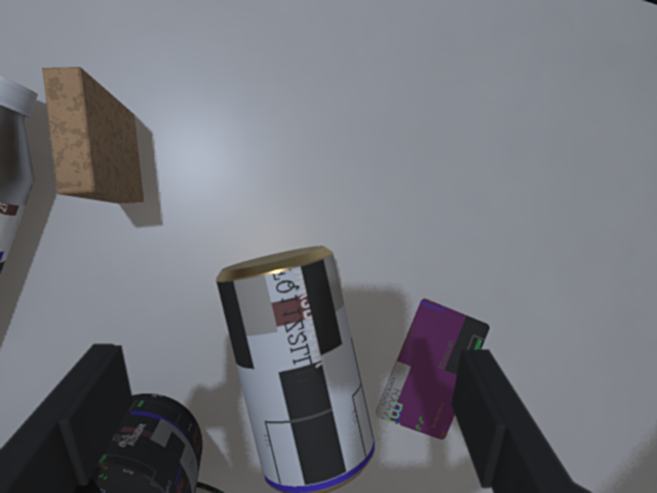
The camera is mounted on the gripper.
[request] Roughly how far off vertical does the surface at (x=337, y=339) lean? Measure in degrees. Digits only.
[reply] 47
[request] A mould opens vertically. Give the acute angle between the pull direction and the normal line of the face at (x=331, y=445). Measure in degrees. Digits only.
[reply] 12
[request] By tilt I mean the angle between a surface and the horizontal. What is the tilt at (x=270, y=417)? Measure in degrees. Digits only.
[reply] 37
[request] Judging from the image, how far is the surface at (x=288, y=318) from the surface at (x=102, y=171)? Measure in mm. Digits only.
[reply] 109
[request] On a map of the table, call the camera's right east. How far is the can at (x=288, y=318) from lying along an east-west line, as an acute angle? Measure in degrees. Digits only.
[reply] 78
